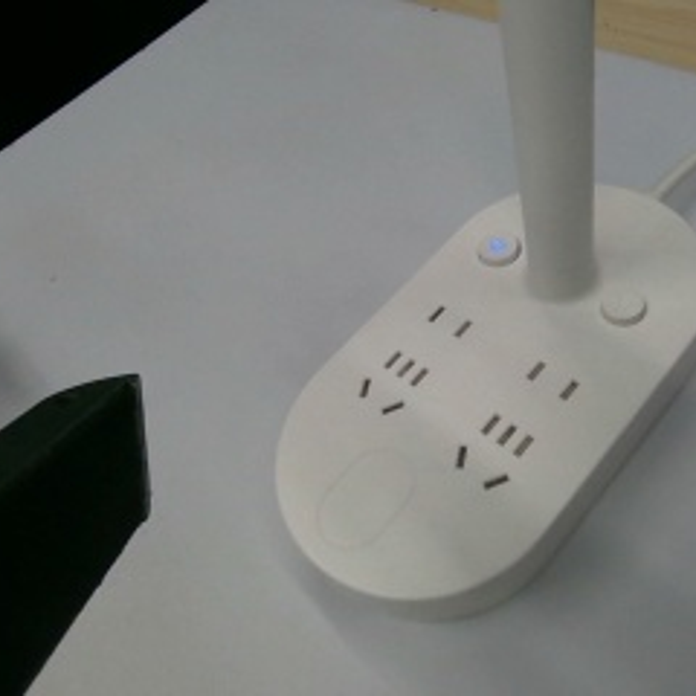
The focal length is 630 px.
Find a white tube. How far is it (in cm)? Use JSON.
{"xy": [552, 233], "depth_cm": 19.5}
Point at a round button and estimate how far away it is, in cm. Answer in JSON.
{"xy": [500, 247], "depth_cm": 23.9}
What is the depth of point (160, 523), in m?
0.250
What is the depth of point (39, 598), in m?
0.069
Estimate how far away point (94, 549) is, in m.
0.079
